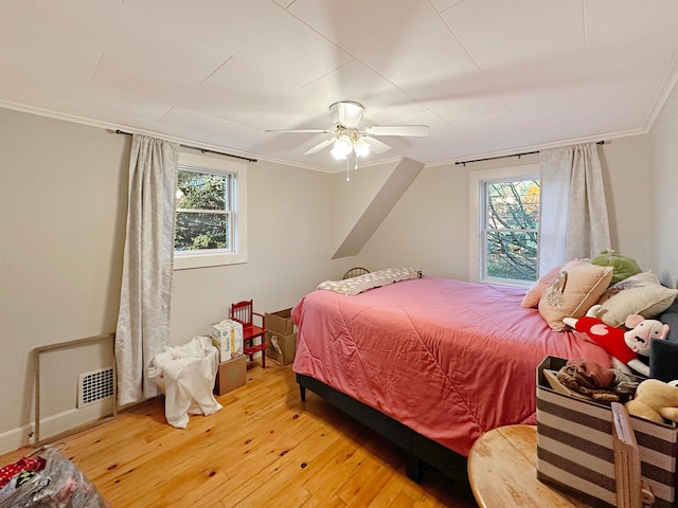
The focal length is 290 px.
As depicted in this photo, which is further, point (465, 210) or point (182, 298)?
point (465, 210)

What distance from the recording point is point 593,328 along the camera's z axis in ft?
4.38

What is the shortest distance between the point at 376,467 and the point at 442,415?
631mm

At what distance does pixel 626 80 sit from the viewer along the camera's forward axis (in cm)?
165

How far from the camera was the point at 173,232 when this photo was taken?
2.56 m

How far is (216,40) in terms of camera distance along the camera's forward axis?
1.32 m

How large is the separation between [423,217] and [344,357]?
7.75 feet

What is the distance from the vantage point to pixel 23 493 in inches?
43.9

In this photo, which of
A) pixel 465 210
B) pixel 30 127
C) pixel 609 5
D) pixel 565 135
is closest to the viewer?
pixel 609 5

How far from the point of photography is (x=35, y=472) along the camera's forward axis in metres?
1.23

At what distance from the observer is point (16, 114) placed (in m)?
1.93

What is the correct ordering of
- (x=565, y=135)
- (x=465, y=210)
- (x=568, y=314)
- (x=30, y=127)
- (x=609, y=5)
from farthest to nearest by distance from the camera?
(x=465, y=210) > (x=565, y=135) > (x=30, y=127) > (x=568, y=314) > (x=609, y=5)

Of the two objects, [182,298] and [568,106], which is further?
[182,298]

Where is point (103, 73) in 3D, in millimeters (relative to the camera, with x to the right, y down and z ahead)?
(-1294, -991, 1585)

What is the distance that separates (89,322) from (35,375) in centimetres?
44

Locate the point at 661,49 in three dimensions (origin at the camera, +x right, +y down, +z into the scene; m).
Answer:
(1.52, -0.97, 1.36)

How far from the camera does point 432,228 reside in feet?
12.2

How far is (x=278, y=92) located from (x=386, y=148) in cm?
94

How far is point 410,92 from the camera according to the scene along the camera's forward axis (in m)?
1.79

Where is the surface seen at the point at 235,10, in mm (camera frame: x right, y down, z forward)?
(-409, -967, 1144)

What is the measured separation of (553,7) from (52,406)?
3753 millimetres

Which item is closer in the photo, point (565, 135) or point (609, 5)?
point (609, 5)

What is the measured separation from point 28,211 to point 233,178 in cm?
162
